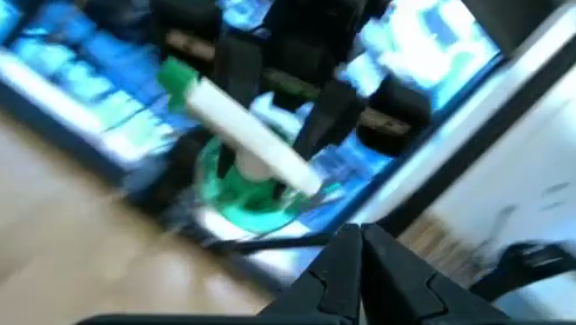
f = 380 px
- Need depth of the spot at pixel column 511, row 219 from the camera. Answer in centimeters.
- Around 298.4 centimeters
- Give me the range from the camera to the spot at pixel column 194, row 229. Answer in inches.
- Around 28.0 inches
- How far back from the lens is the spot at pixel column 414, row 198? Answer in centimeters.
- Around 68.1 centimeters
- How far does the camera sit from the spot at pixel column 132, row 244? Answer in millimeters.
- Around 596 millimeters
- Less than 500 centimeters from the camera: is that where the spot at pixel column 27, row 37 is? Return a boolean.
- True
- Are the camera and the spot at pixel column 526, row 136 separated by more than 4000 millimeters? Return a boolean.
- False
